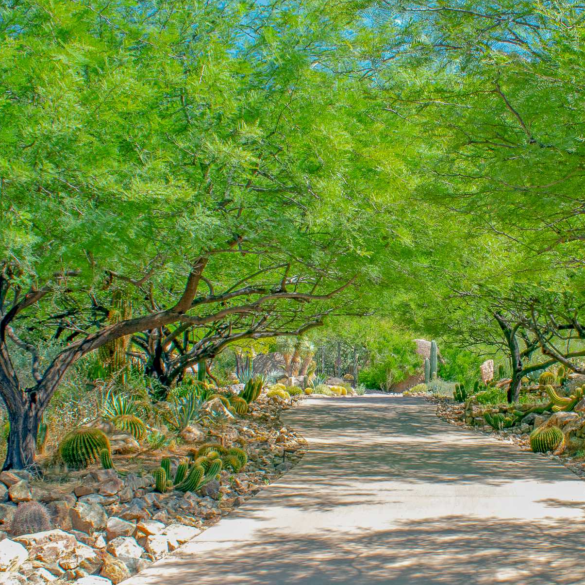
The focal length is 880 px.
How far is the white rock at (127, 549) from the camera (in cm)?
752.7
